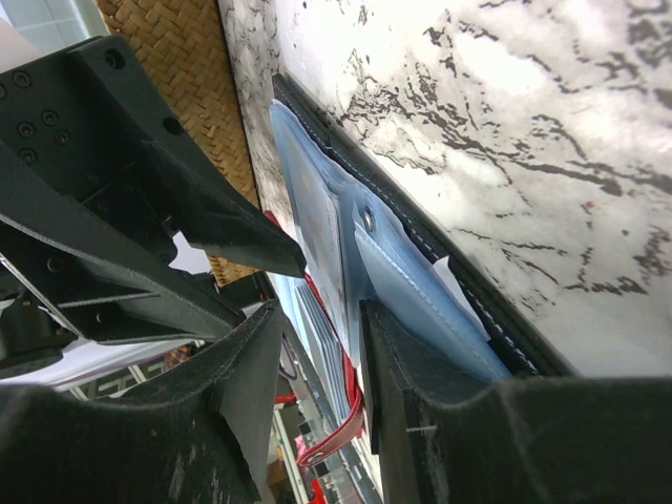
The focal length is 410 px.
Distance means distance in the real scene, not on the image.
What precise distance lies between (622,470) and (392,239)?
0.076 m

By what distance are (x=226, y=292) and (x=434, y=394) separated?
2.177 feet

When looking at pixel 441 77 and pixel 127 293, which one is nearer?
pixel 441 77

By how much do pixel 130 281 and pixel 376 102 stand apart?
11.1cm

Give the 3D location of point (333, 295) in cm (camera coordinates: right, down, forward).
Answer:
(-0.3, 1.7, 17.0)

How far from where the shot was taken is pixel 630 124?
0.045 meters

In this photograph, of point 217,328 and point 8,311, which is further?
point 8,311

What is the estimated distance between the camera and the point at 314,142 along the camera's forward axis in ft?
0.445

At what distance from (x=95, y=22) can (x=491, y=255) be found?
0.637 m

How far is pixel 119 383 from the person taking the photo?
9.611 ft

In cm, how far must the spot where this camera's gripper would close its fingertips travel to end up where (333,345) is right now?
8.9

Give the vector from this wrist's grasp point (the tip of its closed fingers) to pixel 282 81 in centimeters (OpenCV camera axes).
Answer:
(-1.7, -8.8, 1.3)

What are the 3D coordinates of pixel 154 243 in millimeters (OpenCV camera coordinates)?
(-90, -6, 201)

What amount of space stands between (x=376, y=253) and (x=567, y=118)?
63 mm

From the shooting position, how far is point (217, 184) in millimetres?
171

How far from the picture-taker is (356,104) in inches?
4.34

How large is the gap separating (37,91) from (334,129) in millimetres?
116

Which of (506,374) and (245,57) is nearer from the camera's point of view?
(506,374)

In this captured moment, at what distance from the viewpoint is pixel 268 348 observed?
119 millimetres

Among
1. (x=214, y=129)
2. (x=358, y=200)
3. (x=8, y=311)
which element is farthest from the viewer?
(x=8, y=311)

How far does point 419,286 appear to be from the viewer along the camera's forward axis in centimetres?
9.5

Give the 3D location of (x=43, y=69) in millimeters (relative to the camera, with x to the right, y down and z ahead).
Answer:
(-112, -70, 154)

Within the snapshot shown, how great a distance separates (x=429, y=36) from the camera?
71 mm

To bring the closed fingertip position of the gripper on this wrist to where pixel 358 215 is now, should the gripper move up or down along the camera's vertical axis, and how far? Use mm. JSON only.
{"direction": "up", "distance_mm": 31}

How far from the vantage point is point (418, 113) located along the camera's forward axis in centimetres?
8.4

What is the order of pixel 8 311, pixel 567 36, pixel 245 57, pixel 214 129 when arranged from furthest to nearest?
pixel 8 311 → pixel 214 129 → pixel 245 57 → pixel 567 36

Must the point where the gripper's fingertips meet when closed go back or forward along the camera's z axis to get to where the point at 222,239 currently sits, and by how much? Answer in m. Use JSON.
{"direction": "forward", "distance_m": 0.038}
